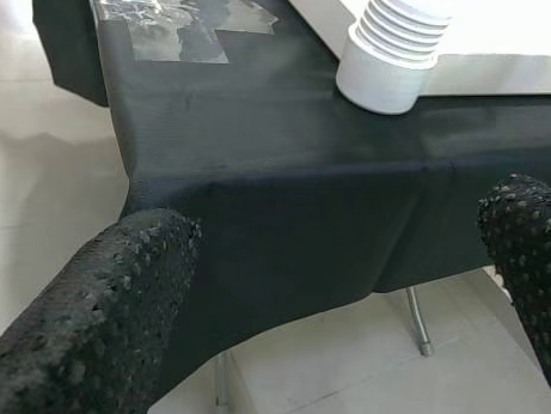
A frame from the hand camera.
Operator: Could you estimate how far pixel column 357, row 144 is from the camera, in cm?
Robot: Its depth is about 26.8 centimetres.
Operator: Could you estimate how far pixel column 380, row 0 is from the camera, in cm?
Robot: Its depth is about 26.4 centimetres.
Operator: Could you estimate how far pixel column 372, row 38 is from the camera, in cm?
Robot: Its depth is about 27.5 centimetres.
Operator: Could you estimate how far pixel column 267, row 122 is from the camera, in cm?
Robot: Its depth is about 26.6 centimetres.
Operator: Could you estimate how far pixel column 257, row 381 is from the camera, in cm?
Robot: Its depth is about 91.9 centimetres.
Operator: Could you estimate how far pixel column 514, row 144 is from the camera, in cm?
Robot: Its depth is about 30.6 centimetres.
